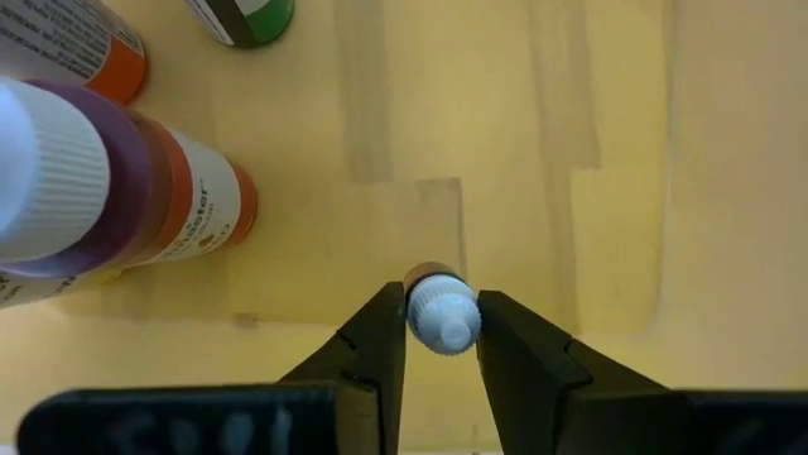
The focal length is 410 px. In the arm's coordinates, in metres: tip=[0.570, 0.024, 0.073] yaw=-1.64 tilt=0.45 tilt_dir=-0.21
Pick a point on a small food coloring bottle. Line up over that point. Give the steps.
Small food coloring bottle: at (441, 315)
Where the gripper would land: (445, 302)
Gap right in the image ~ -0.005 m
Gap up in the image ~ -0.001 m
Image right, in the arm's axes = (cos(yaw), sin(yaw)) = (cos(-1.64), sin(-1.64)) = (-0.069, -0.998)
Image up, in the arm's axes = (-sin(yaw), cos(yaw)) = (0.998, -0.069)
Move = gap right * image right + gap up * image up = -0.005 * (-0.069, -0.998) + (-0.001) * (0.998, -0.069) = (-0.001, 0.005) m
Goal = tip + move = (0.570, 0.024) + (-0.001, 0.005) = (0.569, 0.029) m
Distance to move = sqrt((-0.001)**2 + 0.005**2) = 0.005 m
Lined up to begin with (within 0.02 m)? 0.005 < 0.02, so yes
